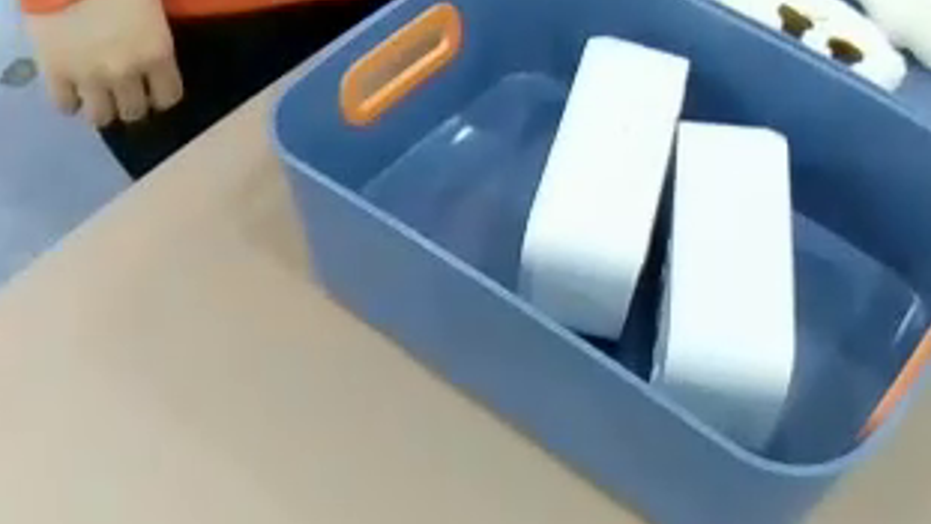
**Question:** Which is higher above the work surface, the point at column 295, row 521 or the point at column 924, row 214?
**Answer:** The point at column 924, row 214

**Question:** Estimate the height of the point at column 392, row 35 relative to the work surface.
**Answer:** ~7.9 centimeters

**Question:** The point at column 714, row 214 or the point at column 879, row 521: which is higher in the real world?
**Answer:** The point at column 714, row 214

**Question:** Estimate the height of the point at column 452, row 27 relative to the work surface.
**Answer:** ~6.2 centimeters

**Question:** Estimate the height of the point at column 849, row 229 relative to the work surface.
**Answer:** ~2.0 centimeters

